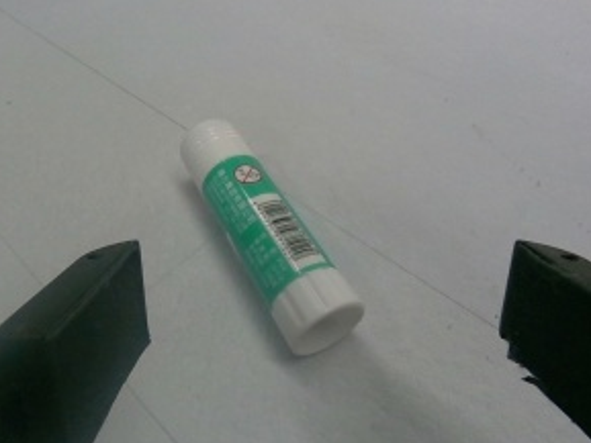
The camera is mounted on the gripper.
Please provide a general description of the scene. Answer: A white glue stick with a green label lies on a pale surface marked with faint lines. The label bears a barcode and a small round symbol. Dark gripper fingers appear at the left and right edges of the view.
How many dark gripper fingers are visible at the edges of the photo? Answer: Two dark gripper fingers are visible.
Measure the width of the glue stick at pixel [270, 233] from the image. Report lengths in cm. Answer: 2.4
If I'm looking through this camera, how far away is the glue stick at pixel [270, 233] (cm)? Answer: 14.1
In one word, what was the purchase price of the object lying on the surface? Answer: Indeterminable.
